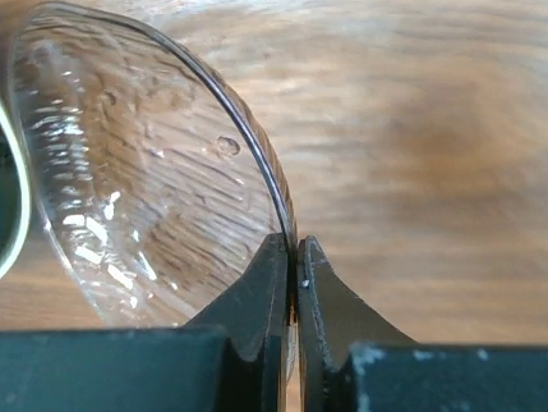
1. How far does the spot at pixel (116, 351) sit from the spot at pixel (257, 287), in inches? A rough figure will do. Leave out the unit.
3
2. Let me know the depth of the spot at pixel (469, 31). Give it in inches. A rough figure will do. Leave out the unit.
6
3. For this photo, is the spot at pixel (318, 328) or the spot at pixel (257, 287) closer to the camera?
spot at pixel (318, 328)
